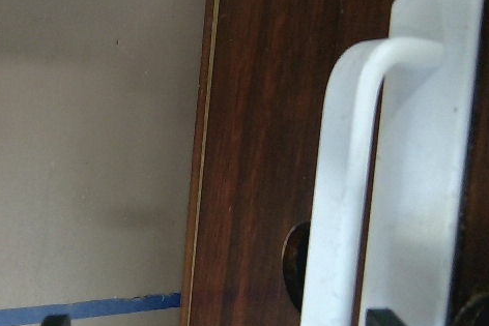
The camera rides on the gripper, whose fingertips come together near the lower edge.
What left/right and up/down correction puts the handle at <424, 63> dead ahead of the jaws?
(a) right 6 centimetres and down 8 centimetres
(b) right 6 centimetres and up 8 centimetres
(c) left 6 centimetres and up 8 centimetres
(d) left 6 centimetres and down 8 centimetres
b
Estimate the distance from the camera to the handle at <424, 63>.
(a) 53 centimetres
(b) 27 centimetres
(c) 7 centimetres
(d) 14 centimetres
d
